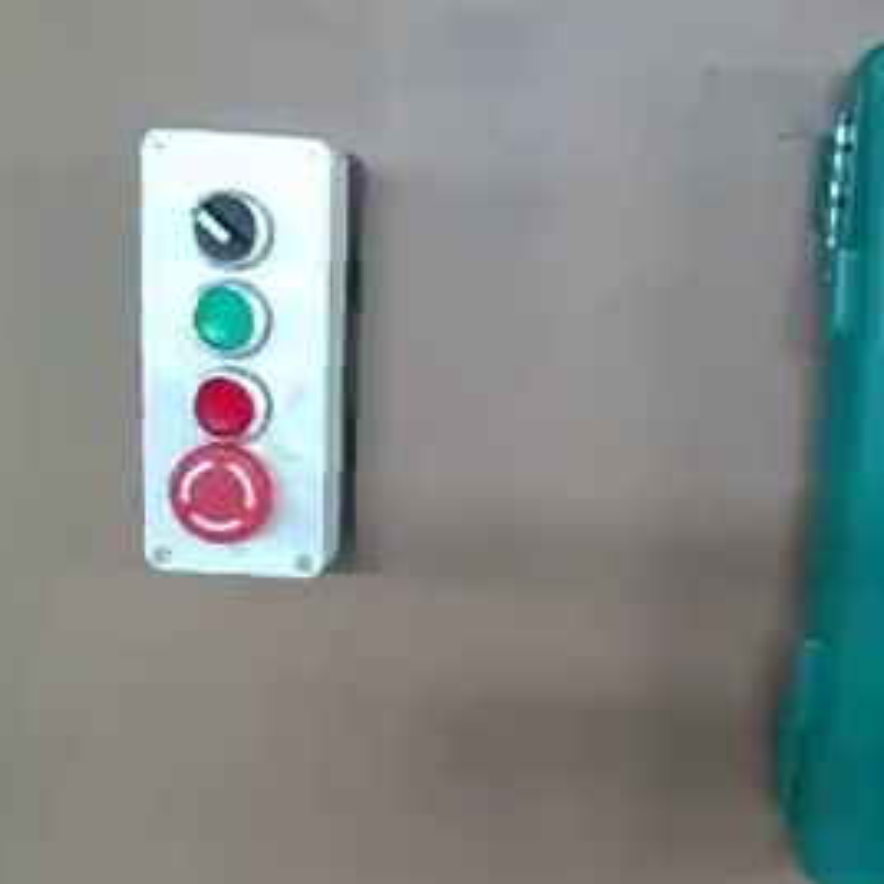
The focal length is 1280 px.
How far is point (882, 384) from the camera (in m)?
0.49
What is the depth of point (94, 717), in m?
0.59
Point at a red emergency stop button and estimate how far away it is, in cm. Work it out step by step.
Position in the image: (219, 489)
Edge pixels: (169, 493), (272, 493)
Apparent span = 272 − 169 = 103 px
True span ≈ 3.8 cm
Distance from the camera = focal length × true span ÷ apparent span = 1280 × 3.8 ÷ 103 = 47.2 cm
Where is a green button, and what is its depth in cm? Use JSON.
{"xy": [229, 311], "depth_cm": 47.8}
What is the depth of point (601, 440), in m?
0.56
